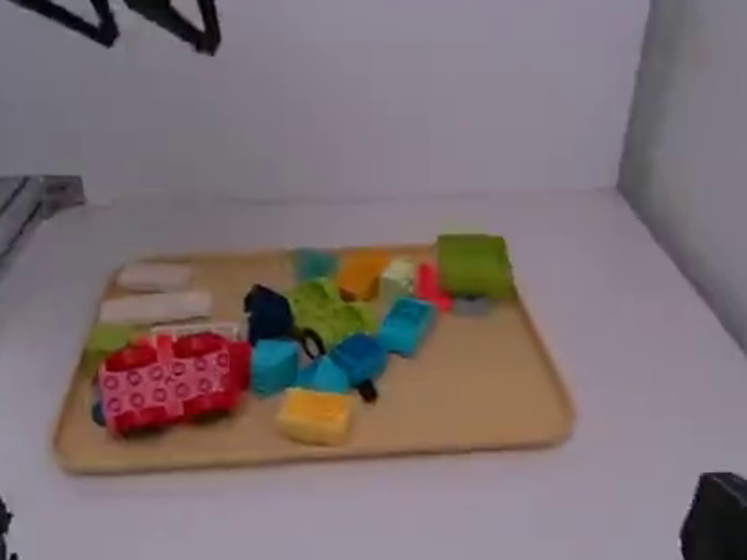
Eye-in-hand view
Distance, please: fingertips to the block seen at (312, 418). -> 41.4 cm
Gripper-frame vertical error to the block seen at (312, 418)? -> 24.9 cm down
